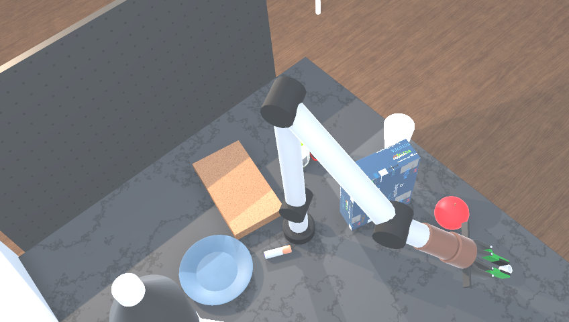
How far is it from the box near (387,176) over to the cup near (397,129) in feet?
1 foot.
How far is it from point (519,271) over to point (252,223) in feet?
2 feet.
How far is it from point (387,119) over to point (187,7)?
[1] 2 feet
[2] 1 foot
1
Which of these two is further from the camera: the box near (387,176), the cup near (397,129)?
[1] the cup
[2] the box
1
